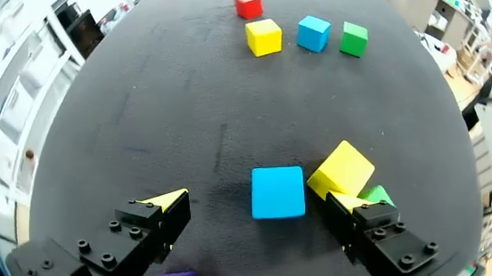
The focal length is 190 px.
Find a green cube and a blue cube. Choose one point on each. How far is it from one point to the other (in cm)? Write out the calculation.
Green cube: pixel (374, 193), depth ≈ 9.6 cm
Blue cube: pixel (279, 191), depth ≈ 10.1 cm
Offset in the image plane ≈ 6.2 cm
Depth offset = 10.1 - 9.6 = 0.5 cm
Straight-line distance = sqrt(offset in the image plane^2 + depth offset^2) = sqrt(6.2^2 + 0.5^2) = 6.2 cm
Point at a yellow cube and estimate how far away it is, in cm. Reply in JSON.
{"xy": [343, 168], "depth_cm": 10.6}
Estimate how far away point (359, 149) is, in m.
0.142
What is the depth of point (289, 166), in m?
0.140
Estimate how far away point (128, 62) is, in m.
0.226
